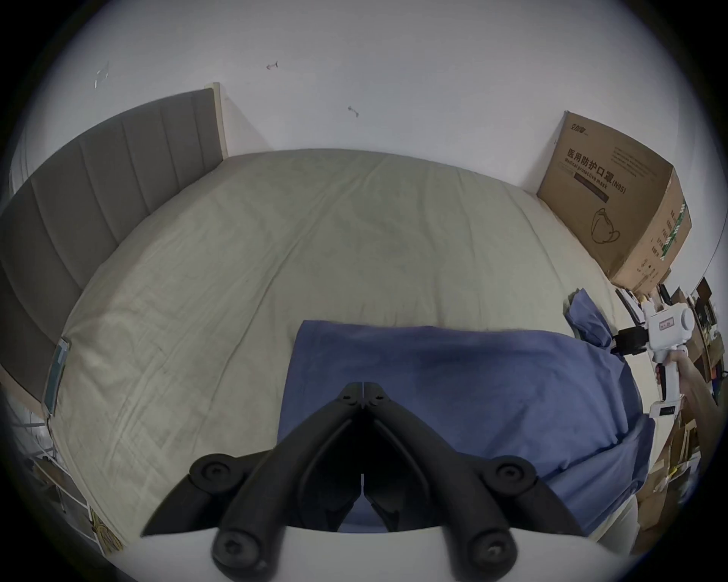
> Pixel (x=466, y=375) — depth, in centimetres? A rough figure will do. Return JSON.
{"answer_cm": 19}
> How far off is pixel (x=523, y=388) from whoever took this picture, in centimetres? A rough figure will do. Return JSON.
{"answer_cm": 18}
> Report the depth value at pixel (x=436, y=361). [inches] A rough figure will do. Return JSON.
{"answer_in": 8}
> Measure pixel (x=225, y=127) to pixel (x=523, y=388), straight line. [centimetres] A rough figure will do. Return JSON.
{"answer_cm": 124}
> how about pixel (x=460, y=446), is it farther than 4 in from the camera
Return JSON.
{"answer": true}
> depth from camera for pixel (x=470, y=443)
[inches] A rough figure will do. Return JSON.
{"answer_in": 6}
